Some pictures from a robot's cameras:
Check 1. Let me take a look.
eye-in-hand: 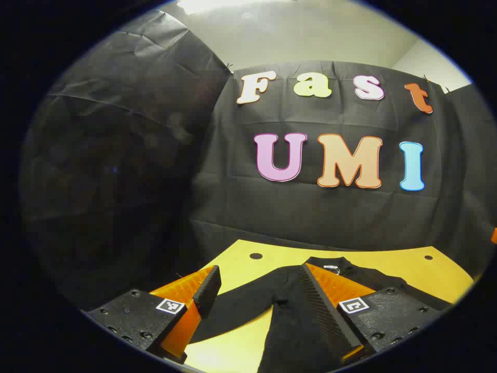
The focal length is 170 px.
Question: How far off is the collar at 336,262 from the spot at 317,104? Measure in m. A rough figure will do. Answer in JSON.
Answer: {"estimate_m": 0.85}

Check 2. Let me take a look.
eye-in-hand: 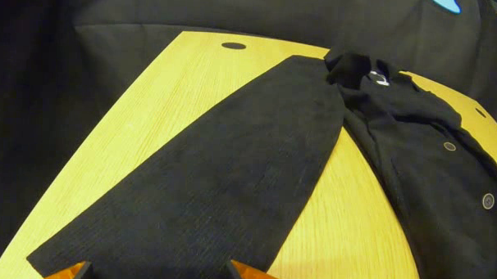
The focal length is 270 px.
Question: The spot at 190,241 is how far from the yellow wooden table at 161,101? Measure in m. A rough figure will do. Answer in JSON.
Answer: {"estimate_m": 0.19}

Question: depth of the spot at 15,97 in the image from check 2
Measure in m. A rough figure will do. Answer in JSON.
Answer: {"estimate_m": 0.38}

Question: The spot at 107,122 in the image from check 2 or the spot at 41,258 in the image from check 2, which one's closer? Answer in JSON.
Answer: {"estimate": "spot at 41,258 in the image from check 2"}

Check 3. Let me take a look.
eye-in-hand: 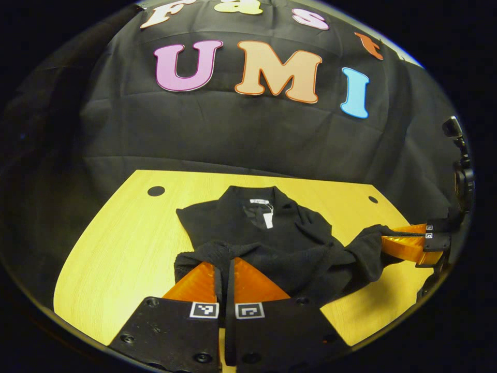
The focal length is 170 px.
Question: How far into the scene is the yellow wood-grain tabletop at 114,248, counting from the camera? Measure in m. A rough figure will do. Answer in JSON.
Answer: {"estimate_m": 0.22}

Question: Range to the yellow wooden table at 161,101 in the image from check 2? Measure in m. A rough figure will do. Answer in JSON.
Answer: {"estimate_m": 0.28}

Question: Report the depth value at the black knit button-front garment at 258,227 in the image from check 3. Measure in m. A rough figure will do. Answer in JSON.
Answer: {"estimate_m": 0.34}

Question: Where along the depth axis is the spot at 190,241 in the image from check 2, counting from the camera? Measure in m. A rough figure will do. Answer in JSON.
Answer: {"estimate_m": 0.14}

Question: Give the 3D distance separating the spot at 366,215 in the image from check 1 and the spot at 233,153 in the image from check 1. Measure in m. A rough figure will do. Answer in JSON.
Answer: {"estimate_m": 0.79}

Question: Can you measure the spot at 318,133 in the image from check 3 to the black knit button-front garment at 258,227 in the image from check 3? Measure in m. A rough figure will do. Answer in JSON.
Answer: {"estimate_m": 0.51}

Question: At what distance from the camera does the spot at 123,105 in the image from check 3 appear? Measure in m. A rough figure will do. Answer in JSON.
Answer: {"estimate_m": 0.45}

